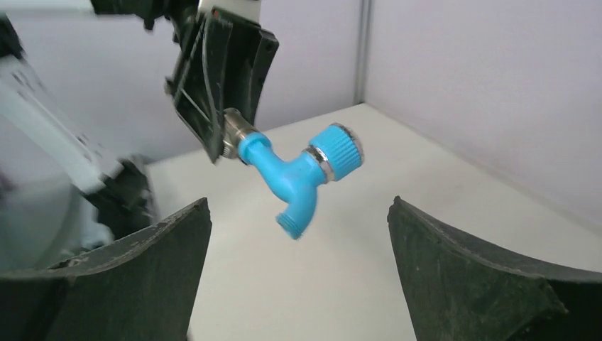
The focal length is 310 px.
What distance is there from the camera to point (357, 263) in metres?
0.520

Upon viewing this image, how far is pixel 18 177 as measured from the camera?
27.69 inches

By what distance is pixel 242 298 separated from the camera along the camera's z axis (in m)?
0.473

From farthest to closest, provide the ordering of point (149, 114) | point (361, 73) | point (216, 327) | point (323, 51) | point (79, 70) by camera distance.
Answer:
1. point (361, 73)
2. point (323, 51)
3. point (149, 114)
4. point (79, 70)
5. point (216, 327)

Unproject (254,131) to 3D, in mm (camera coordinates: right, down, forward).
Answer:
(-41, -33, 257)

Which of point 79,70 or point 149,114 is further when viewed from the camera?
point 149,114

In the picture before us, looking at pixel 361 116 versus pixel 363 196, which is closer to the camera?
pixel 363 196

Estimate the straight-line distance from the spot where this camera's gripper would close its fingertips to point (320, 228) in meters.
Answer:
0.448

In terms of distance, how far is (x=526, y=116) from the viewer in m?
0.632

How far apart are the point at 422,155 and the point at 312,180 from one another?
64.5cm

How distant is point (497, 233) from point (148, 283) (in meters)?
0.640

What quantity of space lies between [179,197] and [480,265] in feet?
2.192

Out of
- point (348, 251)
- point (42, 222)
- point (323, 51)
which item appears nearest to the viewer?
point (348, 251)

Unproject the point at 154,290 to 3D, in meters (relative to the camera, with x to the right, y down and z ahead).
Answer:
(-0.044, 0.036, 0.091)

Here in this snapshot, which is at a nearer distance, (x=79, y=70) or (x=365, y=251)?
(x=365, y=251)

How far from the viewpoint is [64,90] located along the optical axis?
0.668 m

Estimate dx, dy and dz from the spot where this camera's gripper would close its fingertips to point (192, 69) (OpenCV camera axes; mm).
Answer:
(-98, -108, 124)

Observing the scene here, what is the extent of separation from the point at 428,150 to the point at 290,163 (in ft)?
2.209

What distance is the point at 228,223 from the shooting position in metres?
0.600

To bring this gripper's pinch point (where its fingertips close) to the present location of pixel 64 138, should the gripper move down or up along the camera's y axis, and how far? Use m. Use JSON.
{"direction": "up", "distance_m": 0.064}

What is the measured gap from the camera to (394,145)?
0.819 metres

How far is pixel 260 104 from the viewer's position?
0.919m

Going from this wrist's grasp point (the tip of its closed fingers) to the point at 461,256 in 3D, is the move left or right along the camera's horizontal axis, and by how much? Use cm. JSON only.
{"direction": "right", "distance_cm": 4.5}

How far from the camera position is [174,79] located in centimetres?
28.6

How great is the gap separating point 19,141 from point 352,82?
2.985 feet

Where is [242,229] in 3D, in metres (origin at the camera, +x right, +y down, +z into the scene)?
(-0.117, 0.113, 0.585)

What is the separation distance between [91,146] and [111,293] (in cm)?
49.4
